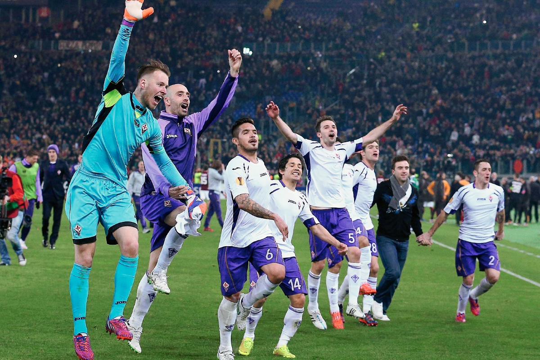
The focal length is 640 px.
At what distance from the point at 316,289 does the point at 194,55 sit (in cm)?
4014

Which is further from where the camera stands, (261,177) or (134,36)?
(134,36)

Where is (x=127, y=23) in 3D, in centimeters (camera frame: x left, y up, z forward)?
(123, 134, 549)

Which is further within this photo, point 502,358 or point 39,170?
point 39,170

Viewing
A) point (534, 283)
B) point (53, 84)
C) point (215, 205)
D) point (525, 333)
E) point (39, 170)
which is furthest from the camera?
point (53, 84)

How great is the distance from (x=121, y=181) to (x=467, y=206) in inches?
224

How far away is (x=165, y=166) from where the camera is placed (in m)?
5.94

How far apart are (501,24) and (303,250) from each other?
3985 centimetres

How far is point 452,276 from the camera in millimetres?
13414

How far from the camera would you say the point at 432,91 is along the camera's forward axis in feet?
146

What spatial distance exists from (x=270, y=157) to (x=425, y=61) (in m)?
15.8

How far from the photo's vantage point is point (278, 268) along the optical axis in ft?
21.7

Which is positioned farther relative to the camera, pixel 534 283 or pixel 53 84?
pixel 53 84

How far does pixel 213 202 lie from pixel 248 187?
45.9 feet

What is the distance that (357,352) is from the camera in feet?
23.7

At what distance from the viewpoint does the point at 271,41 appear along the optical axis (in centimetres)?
4962

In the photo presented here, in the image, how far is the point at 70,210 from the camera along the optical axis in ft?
18.0

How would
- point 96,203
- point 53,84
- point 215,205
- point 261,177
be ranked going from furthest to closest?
1. point 53,84
2. point 215,205
3. point 261,177
4. point 96,203

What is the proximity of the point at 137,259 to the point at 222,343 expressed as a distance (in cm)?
147

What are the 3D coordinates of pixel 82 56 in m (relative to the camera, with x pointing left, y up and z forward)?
(13.93, 9.18, 47.53)

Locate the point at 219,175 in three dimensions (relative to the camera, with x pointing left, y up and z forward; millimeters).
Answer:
(1652, 141, 21062)

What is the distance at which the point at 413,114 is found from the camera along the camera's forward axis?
4262 cm

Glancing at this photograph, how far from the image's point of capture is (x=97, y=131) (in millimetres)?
5621
